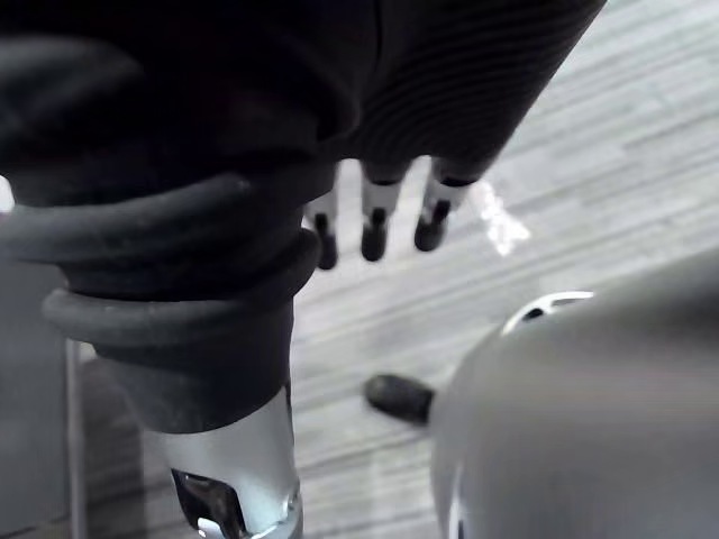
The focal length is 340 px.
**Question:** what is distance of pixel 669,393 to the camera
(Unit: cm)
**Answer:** 10.7 centimeters or so.

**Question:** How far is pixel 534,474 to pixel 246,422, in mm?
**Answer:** That's roughly 121 millimeters.

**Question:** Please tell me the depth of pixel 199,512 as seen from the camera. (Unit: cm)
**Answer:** The camera is 9.2 centimeters from pixel 199,512.

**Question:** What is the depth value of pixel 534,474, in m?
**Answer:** Maybe 0.138 meters.

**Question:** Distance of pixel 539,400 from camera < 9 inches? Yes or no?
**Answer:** Yes.

